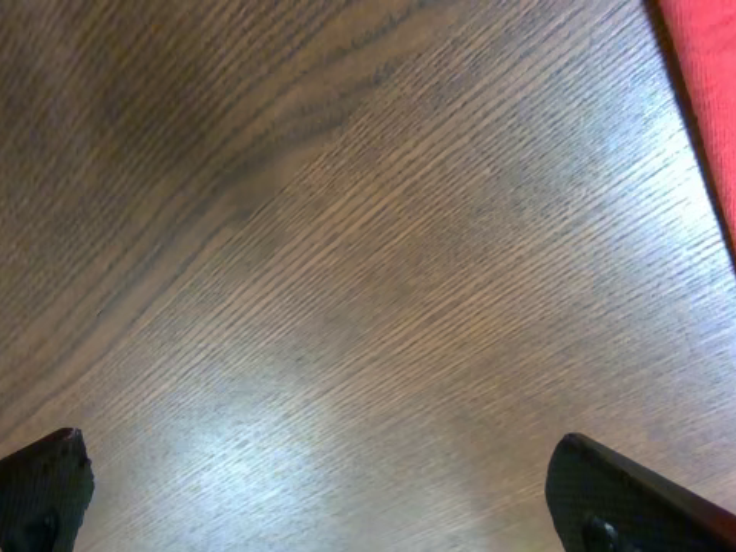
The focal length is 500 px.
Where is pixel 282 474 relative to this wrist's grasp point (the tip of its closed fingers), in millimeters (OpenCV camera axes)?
(-30, 57, 133)

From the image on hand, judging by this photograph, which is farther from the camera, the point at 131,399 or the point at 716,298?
the point at 131,399

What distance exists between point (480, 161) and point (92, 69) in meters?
0.118

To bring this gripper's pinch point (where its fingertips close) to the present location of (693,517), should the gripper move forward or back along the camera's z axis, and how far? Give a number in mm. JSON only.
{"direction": "back", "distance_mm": 28}

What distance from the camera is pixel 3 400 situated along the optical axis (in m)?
0.204

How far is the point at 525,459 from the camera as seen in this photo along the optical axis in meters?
0.222

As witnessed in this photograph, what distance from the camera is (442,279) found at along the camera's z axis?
0.573 feet

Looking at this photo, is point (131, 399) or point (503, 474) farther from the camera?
point (503, 474)

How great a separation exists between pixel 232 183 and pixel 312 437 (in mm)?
118

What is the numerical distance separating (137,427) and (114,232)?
9.7cm

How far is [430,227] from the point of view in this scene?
164 millimetres

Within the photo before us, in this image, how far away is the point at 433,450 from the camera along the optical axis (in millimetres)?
219

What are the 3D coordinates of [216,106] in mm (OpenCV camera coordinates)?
(-45, -50, 143)

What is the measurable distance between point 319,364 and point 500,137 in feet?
0.342

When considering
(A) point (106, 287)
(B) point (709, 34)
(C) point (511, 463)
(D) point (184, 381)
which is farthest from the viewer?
(C) point (511, 463)

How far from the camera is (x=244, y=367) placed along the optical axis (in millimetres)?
194

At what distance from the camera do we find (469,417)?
20.9cm

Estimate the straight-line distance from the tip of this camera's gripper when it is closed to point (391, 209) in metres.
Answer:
0.088

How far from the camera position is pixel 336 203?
16.0cm

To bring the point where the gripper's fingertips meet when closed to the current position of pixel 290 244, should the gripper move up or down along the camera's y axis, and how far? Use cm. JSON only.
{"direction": "up", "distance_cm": 4.5}

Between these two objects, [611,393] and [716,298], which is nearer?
[716,298]

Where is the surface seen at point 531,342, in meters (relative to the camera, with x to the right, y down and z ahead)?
(0.059, 0.024, 0.189)

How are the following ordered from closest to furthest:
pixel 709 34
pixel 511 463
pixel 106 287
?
pixel 709 34, pixel 106 287, pixel 511 463

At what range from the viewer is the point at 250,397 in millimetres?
203

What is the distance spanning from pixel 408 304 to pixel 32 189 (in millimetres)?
134

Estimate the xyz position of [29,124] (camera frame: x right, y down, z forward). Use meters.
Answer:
(-0.105, -0.047, 0.144)

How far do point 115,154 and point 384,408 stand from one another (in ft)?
0.454
